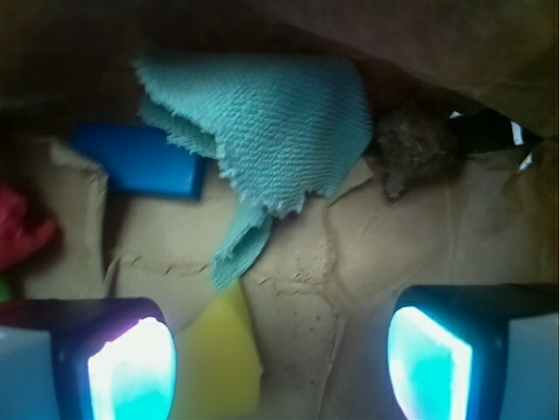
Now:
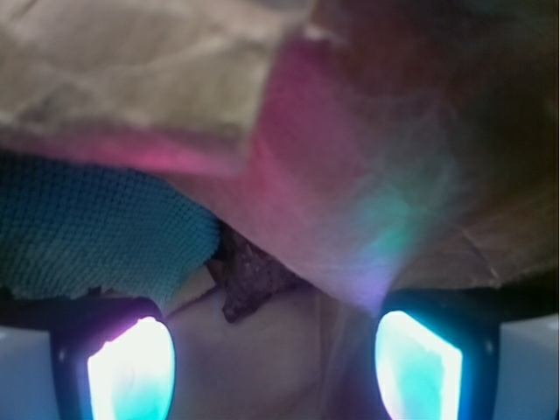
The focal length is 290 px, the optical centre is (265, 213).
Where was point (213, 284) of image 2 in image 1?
[371, 174]
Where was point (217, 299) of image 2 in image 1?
[373, 188]
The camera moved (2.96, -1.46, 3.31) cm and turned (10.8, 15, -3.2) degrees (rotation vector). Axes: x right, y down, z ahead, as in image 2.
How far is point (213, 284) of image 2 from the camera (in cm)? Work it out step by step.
Match in image 1: (371, 174)
Lens distortion: small
With the camera's turn undone = (371, 174) rotated by (-10.8, -15, 3.2) degrees = (291, 233)
Parallax in x = 291 - 213 = 78 px
Pixels from centre = 291 - 265 = 26 px
Depth = (focal length * move right - pixels from centre * move ahead) / parallax = (290 * 2.96 - 26 * 3.31) / 78 = (858.4 - 86.06) / 78 = 772.34 / 78 = 9.9 cm
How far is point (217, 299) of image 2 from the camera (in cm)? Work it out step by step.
Match in image 1: (373, 188)
Lens distortion: small
With the camera's turn undone = (373, 188) rotated by (-10.8, -15, 3.2) degrees = (292, 247)
Parallax in x = 292 - 217 = 75 px
Pixels from centre = 292 - 265 = 27 px
Depth = (focal length * move right - pixels from centre * move ahead) / parallax = (290 * 2.96 - 27 * 3.31) / 75 = (858.4 - 89.37) / 75 = 769.03 / 75 = 10.3 cm
